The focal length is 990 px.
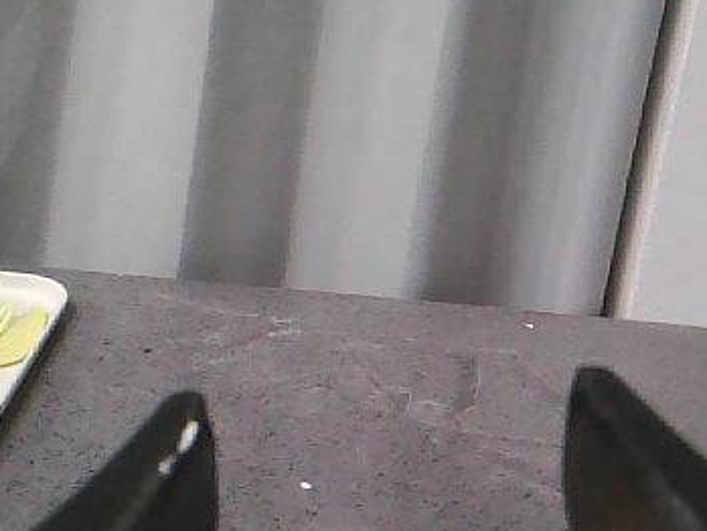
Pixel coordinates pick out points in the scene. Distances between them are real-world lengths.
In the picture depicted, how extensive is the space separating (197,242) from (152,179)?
5.8 cm

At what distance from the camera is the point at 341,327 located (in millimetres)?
704

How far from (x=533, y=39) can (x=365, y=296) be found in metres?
0.229

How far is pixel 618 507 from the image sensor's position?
8.9cm

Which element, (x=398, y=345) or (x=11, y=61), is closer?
(x=398, y=345)

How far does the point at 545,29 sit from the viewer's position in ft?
2.351

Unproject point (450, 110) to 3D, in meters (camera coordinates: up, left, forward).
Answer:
(0.114, -0.072, 0.725)

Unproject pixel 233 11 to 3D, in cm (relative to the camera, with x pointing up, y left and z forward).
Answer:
(18.0, 8.5, 69.6)

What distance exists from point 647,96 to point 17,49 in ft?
1.529

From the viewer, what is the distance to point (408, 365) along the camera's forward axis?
0.658 m

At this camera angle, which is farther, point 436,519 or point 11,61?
point 11,61

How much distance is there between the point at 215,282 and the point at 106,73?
0.177 meters

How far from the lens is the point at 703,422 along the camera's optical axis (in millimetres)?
630

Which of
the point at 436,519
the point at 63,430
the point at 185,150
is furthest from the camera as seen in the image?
the point at 185,150

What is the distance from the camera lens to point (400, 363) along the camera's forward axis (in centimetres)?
66.0

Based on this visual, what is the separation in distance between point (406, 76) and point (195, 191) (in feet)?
0.587

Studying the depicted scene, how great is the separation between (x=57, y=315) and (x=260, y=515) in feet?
0.730

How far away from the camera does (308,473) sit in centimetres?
53.2

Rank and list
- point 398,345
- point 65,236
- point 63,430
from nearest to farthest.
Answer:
1. point 63,430
2. point 398,345
3. point 65,236

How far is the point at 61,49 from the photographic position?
737 mm

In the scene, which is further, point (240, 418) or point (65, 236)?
point (65, 236)

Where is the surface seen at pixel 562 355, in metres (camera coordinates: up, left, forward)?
(-0.062, -0.145, 0.696)

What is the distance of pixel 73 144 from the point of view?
76.3 cm
